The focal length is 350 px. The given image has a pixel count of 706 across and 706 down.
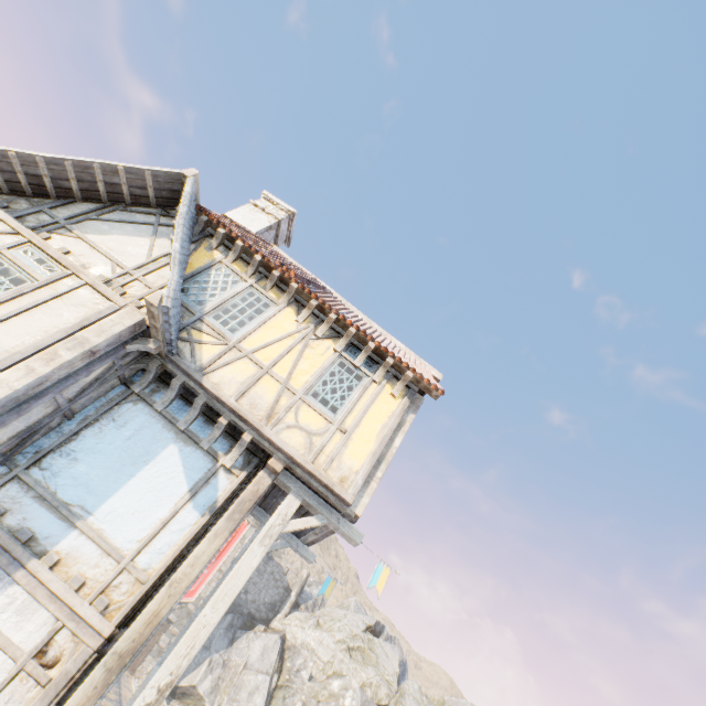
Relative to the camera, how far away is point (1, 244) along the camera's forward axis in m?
5.69

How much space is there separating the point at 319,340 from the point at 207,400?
2543 millimetres

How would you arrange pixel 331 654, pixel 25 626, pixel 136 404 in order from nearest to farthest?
pixel 25 626, pixel 136 404, pixel 331 654

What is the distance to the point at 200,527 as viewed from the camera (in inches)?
209

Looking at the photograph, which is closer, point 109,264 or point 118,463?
point 118,463

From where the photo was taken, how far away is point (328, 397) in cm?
680

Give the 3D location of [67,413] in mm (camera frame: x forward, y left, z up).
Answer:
(5355, 4326, -912)

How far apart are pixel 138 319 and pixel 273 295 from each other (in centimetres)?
279

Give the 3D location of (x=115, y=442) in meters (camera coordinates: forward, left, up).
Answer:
(5.55, 3.74, -1.41)

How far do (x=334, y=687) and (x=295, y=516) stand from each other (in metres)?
35.2

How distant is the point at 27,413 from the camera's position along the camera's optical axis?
4.70 meters

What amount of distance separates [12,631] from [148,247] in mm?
5997

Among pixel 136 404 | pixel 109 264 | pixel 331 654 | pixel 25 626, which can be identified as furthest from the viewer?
pixel 331 654

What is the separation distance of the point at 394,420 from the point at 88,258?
20.9ft

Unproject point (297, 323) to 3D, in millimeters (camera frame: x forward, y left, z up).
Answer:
(7543, 1190, 625)

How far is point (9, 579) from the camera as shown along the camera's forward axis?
4320 millimetres

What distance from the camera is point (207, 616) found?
15.3 ft

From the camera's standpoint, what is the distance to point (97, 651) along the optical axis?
425cm

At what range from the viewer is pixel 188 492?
5.55 metres

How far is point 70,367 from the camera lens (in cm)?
497

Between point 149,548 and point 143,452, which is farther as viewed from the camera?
point 143,452

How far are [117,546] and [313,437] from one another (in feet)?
10.3

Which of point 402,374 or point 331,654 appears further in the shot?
point 331,654
